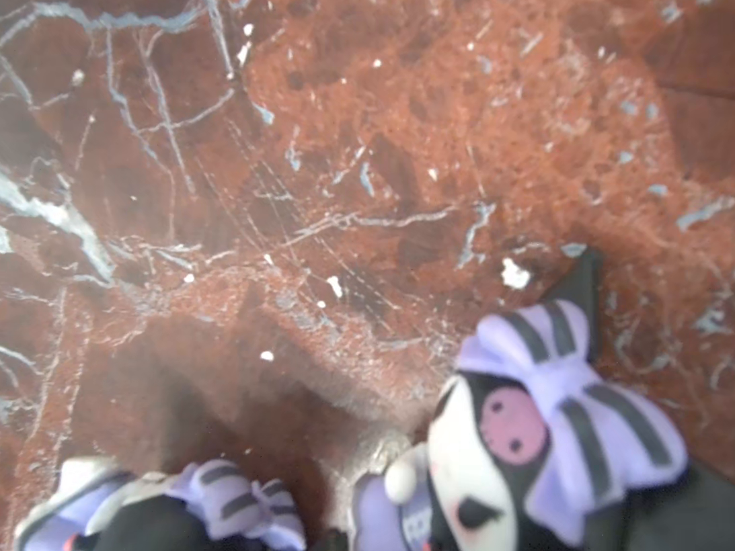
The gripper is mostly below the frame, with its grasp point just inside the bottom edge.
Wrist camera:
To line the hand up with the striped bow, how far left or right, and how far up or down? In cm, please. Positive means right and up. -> 2.3, 4.4
